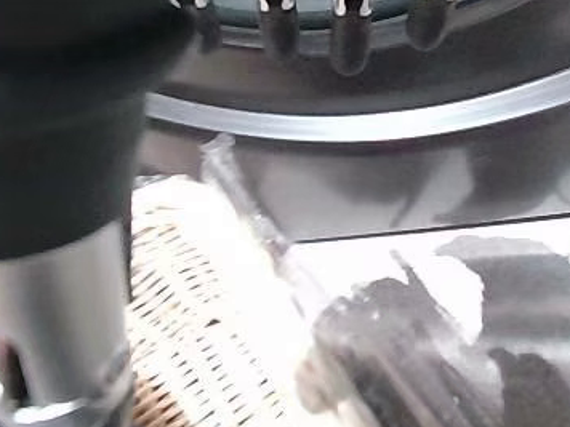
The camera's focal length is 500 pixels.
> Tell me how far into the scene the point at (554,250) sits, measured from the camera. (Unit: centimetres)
43.3 cm
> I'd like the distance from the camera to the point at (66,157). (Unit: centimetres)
5.9 cm
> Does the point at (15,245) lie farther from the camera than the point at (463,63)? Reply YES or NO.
NO
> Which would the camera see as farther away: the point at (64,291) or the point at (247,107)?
the point at (247,107)
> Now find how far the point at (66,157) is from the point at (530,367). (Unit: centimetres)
45.5 cm
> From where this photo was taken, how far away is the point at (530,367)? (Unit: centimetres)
42.9 cm
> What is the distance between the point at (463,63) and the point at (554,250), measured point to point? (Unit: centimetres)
23.2 cm
